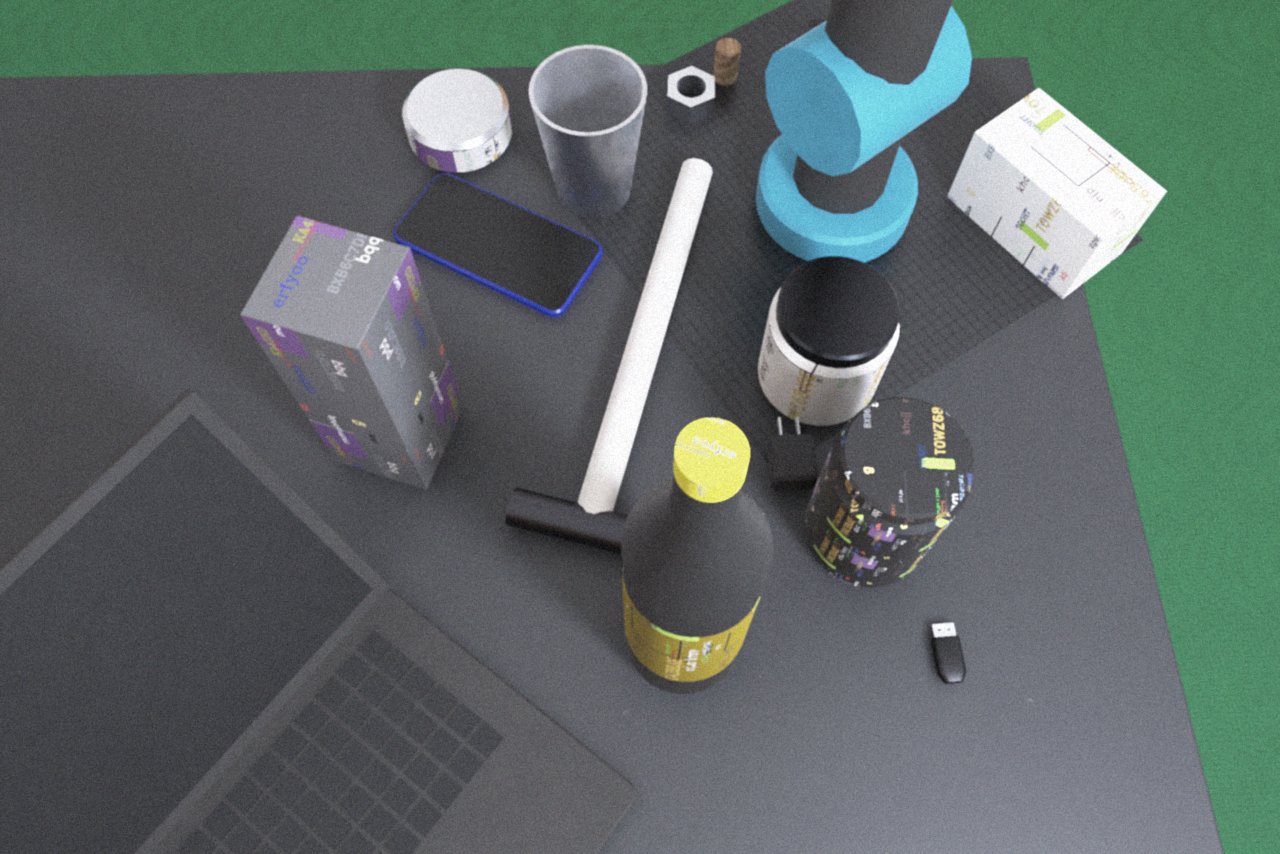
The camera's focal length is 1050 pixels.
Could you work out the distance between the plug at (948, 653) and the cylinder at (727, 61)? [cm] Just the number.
50.4

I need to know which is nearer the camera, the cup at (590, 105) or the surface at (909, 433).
surface at (909, 433)

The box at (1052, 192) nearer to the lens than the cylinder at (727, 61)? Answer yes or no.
Yes

